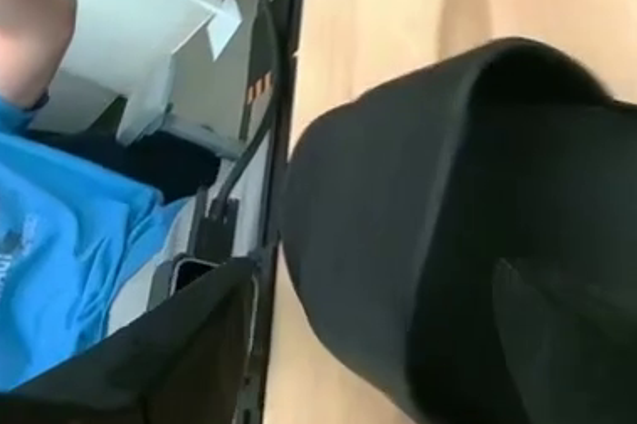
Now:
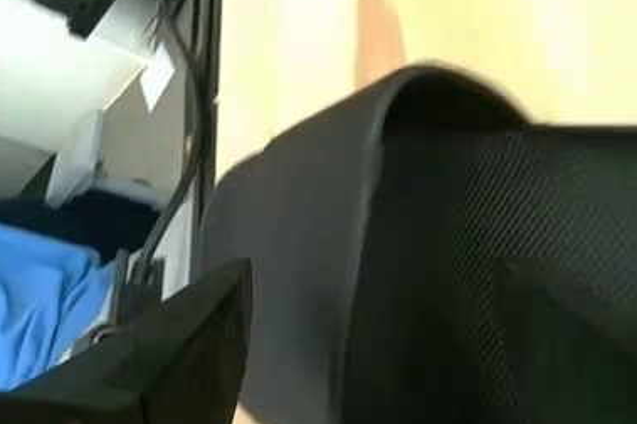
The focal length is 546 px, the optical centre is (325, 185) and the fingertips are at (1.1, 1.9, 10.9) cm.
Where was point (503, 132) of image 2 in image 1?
[590, 107]
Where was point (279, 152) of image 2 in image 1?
[370, 107]
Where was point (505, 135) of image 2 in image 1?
[592, 110]
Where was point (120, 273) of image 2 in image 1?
[198, 208]
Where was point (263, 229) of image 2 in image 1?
[344, 184]
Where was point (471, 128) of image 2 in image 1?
[558, 101]
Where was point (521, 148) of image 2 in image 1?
[605, 128]
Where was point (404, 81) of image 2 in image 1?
[492, 53]
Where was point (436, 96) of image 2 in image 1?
[523, 70]
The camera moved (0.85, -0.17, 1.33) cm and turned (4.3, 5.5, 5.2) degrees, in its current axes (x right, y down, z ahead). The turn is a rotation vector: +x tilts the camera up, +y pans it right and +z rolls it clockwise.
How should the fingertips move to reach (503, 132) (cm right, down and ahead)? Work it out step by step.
In image 1: (590, 107)
Lens distortion: small
Corrected for the turn = (590, 107) rotated by (-4.3, -5.5, -5.2) degrees = (520, 130)
Parallax in x = 520 − 503 = 17 px
Pixels from centre = 520 − 325 = 195 px
Depth = (focal length × move right − pixels from centre × move ahead) / parallax = (546 × 0.85 − 195 × 1.33) / 17 = (464.1 − 259.35) / 17 = 204.75 / 17 = 12.0 cm
Right of the camera = (x − centre x) × depth / focal length = (503 − 325) × 12.0 / 546 = 3.9 cm
Down from the camera = (y − centre y) × depth / focal length = (132 − 185) × 12.0 / 546 = -1.2 cm
From the fingertips = (right, down, depth) − fingertips = (3.9, -1.2, 12.0) − (1.1, 1.9, 10.9) = (2.8, -3.1, 1.1) cm
Between the fingers? no
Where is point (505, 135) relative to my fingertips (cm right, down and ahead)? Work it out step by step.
In image 1: (592, 110)
Lens distortion: small
Corrected for the turn = (592, 110) rotated by (-4.3, -5.5, -5.2) degrees = (522, 133)
Parallax in x = 522 − 505 = 17 px
Pixels from centre = 522 − 325 = 197 px
Depth = (focal length × move right − pixels from centre × move ahead) / parallax = (546 × 0.85 − 197 × 1.33) / 17 = (464.1 − 262.01) / 17 = 202.09 / 17 = 11.9 cm
Right of the camera = (x − centre x) × depth / focal length = (505 − 325) × 11.9 / 546 = 3.9 cm
Down from the camera = (y − centre y) × depth / focal length = (135 − 185) × 11.9 / 546 = -1.1 cm
From the fingertips = (right, down, depth) − fingertips = (3.9, -1.1, 11.9) − (1.1, 1.9, 10.9) = (2.8, -3.0, 1.0) cm
Between the fingers? no
